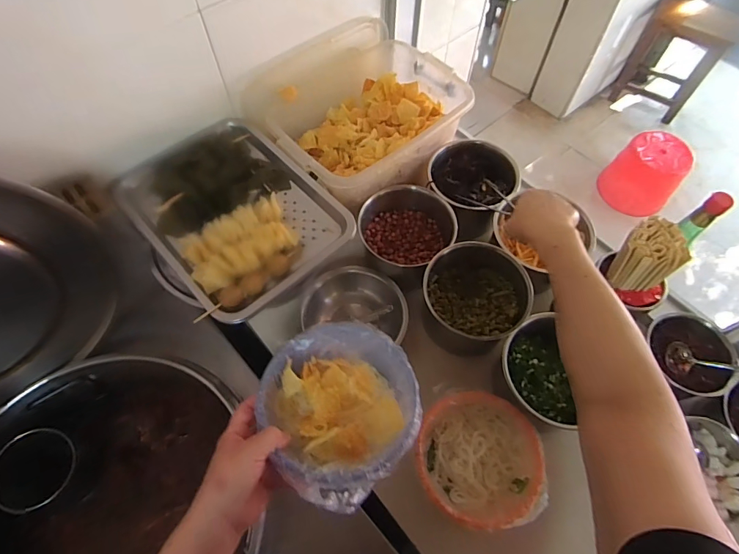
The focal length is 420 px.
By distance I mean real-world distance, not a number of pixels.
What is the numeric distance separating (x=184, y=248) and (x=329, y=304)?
25.8 centimetres

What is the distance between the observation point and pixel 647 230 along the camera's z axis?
587 millimetres

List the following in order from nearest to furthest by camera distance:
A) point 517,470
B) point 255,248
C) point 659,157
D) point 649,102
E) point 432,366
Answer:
point 255,248
point 517,470
point 432,366
point 659,157
point 649,102

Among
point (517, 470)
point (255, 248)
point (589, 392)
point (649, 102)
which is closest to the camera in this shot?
point (589, 392)

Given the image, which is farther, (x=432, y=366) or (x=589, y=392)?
(x=432, y=366)

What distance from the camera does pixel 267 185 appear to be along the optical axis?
0.679 meters

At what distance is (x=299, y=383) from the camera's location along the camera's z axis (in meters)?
0.506

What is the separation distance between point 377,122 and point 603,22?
4.937 feet

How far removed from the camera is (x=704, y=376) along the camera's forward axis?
0.700m

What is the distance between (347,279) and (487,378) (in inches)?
12.03

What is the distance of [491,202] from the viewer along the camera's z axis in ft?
2.569

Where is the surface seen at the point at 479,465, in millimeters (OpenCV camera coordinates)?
(172, 295, 655)

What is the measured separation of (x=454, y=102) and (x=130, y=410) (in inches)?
34.45

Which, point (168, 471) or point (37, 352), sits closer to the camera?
point (37, 352)

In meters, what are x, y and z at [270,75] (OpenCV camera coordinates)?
(-0.177, -0.363, 0.754)

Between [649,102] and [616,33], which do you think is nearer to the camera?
[616,33]

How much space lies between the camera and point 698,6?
192.9 cm

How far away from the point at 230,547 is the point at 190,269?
0.368 m

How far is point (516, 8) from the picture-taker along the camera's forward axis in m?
2.059

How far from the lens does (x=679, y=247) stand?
56.4 centimetres

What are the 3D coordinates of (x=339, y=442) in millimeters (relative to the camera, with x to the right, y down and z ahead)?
(-34, 186, 468)

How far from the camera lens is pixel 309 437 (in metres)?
0.478

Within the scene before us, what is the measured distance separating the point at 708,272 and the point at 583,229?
1689 millimetres
